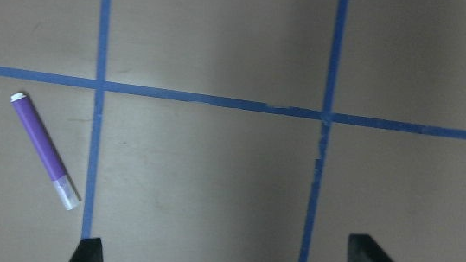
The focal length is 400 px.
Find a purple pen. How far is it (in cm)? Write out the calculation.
Location: (22, 105)
Opposite edges: (17, 94), (75, 207)
Size in the image = √((75 − 17)² + (207 − 94)²) = 127 px
Actual size ≈ 13.5 cm
Depth = focal length × actual size / size in the image = 400 × 13.5 / 127 = 42.5 cm
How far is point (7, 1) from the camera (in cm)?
41.1
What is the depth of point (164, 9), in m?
0.411
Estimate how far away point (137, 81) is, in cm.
42.1
